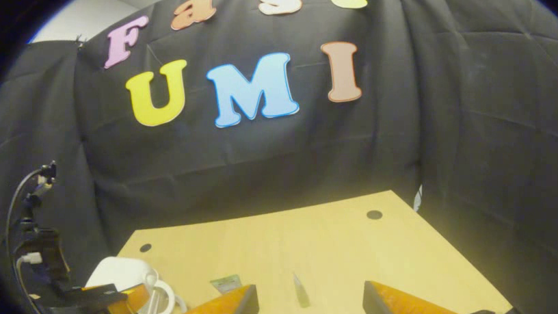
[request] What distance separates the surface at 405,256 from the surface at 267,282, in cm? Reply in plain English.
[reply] Measured point to point, the surface at 405,256 and the surface at 267,282 are 36.0 centimetres apart.
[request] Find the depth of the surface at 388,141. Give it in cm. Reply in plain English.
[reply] Looking through the camera, the surface at 388,141 is about 93.7 centimetres away.
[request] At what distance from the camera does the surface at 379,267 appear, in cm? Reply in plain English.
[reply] The estimated depth of the surface at 379,267 from the camera is 42.4 centimetres.
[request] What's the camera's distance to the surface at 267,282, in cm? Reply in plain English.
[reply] Looking through the camera, the surface at 267,282 is about 45.4 centimetres away.
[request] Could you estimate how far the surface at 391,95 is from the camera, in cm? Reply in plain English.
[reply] The surface at 391,95 appears at a camera distance of 91.4 centimetres.
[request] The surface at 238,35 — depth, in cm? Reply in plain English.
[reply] The camera's distance to the surface at 238,35 comes out to 93.4 centimetres.
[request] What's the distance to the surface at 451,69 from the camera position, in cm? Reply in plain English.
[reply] The photo places the surface at 451,69 at a depth of 64.1 centimetres.
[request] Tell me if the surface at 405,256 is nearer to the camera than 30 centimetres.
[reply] No.
